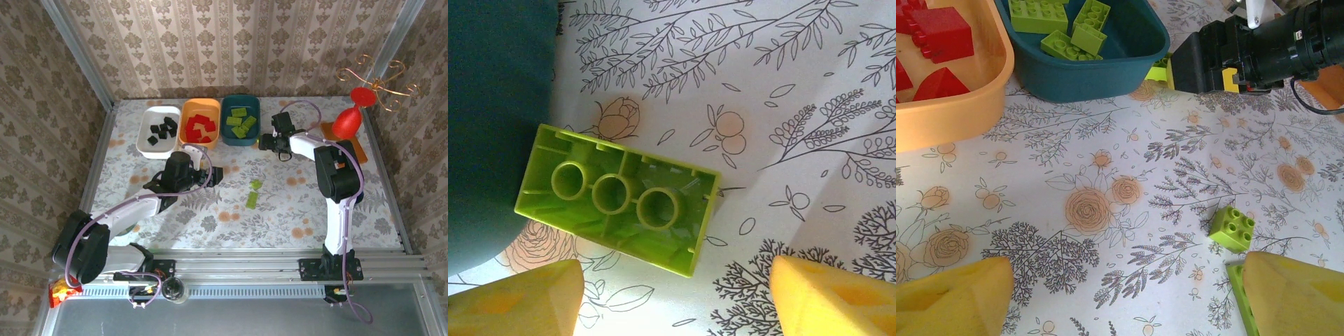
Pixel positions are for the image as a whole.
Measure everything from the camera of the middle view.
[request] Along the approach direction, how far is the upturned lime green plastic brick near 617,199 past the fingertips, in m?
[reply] around 0.022 m
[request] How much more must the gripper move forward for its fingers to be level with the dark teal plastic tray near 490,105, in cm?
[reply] around 1.5 cm
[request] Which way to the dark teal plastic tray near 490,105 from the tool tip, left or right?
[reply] left
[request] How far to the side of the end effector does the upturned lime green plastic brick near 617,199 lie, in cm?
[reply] 2.3 cm left
